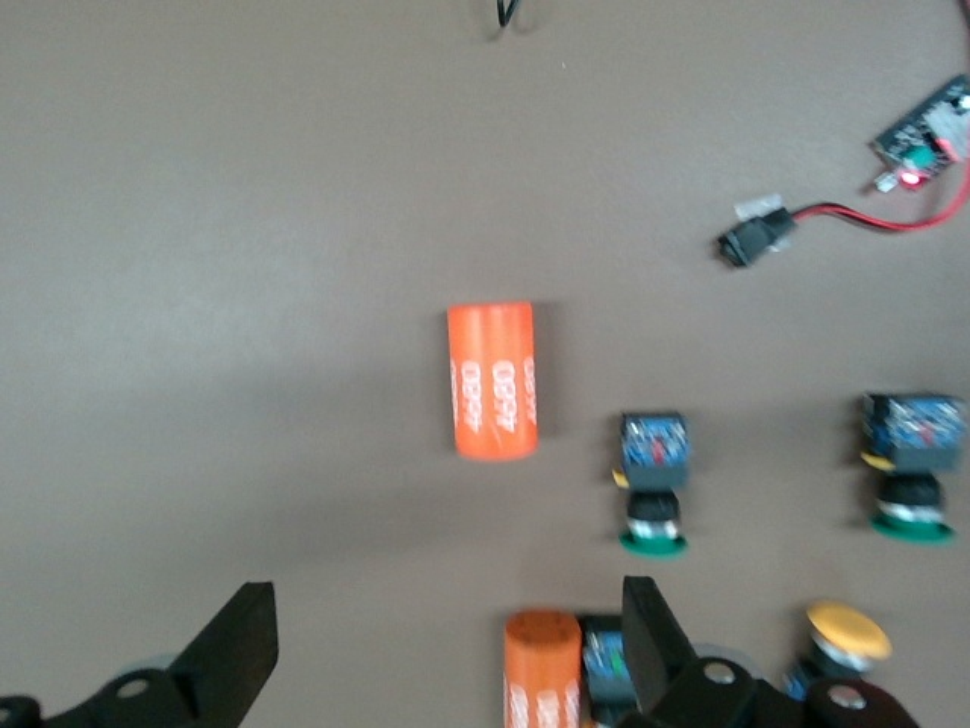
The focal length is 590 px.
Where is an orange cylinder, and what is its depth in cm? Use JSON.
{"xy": [490, 334], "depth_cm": 30.5}
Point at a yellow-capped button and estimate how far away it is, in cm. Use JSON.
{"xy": [843, 625], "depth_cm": 32.8}
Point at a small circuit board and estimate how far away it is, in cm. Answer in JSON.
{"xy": [925, 143], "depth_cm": 30.2}
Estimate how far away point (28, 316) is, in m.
0.365
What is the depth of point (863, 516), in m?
0.341
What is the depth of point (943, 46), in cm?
30.2
